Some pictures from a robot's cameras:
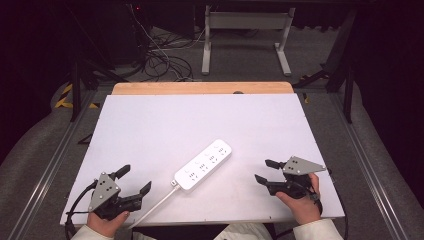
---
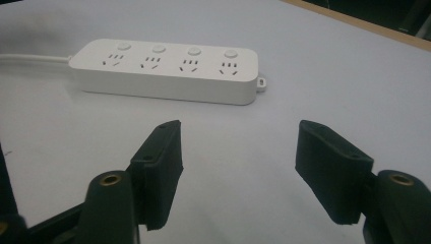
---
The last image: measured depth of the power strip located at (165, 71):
23 centimeters.
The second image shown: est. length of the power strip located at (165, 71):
20 centimeters.
